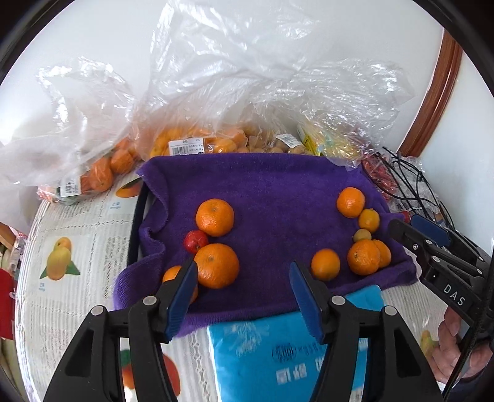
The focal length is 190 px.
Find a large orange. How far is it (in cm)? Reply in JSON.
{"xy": [218, 267], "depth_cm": 15.8}
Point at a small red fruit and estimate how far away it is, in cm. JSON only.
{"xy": [196, 239], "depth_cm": 18.0}
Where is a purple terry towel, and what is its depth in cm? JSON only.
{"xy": [282, 197], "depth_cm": 25.9}
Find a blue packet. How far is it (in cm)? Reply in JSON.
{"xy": [265, 359], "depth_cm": 9.4}
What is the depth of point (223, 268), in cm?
15.9
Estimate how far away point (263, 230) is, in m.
0.222
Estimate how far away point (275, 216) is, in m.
0.238
